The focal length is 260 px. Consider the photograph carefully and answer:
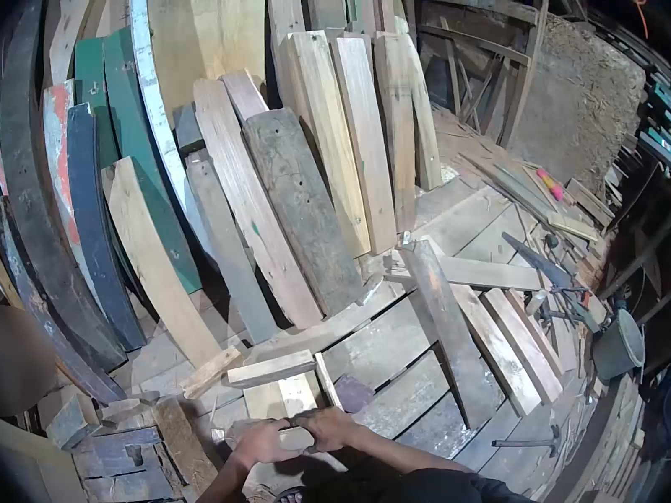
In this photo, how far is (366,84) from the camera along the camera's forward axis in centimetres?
66.1

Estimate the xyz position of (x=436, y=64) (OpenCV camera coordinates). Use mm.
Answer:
(756, -1417, 1461)

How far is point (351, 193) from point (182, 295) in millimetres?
588

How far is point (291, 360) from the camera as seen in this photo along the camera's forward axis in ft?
1.87

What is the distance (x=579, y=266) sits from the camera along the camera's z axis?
2.786ft

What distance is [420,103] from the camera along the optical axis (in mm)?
908

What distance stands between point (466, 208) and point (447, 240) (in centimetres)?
23.5

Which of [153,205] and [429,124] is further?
[429,124]

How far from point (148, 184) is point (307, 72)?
0.55 metres

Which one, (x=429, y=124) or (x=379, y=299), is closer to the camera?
(x=379, y=299)

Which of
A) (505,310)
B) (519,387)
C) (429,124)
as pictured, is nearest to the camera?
(519,387)

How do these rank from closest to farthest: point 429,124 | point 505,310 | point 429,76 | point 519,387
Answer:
point 519,387, point 505,310, point 429,124, point 429,76

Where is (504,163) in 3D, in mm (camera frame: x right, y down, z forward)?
(1017, -529, 1249)

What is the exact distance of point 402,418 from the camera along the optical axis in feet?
1.94

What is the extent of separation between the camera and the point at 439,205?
3.624 ft

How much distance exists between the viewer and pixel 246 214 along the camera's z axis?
604 millimetres

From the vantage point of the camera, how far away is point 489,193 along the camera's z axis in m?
1.15

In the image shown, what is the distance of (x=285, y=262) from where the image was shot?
666mm

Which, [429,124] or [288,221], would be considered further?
[429,124]

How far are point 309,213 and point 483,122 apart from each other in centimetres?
149.4

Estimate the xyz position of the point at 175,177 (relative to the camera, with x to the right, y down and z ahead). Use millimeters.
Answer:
(-443, -204, 593)

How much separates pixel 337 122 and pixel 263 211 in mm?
340

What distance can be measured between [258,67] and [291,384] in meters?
0.97
